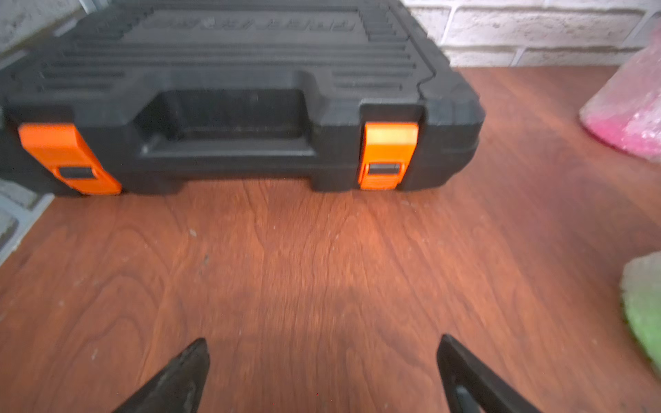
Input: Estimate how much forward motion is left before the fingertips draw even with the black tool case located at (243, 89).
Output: 12.8 centimeters
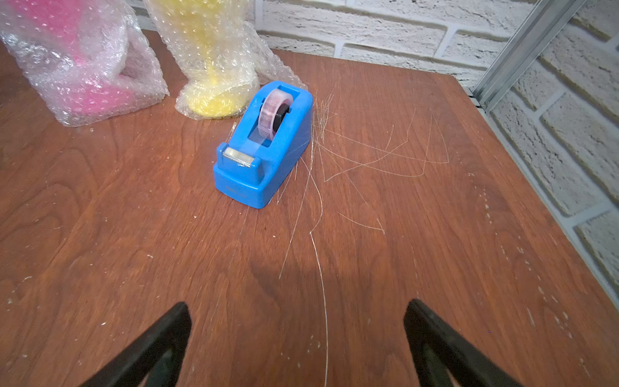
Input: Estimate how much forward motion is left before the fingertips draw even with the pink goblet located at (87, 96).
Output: 15.8 centimeters
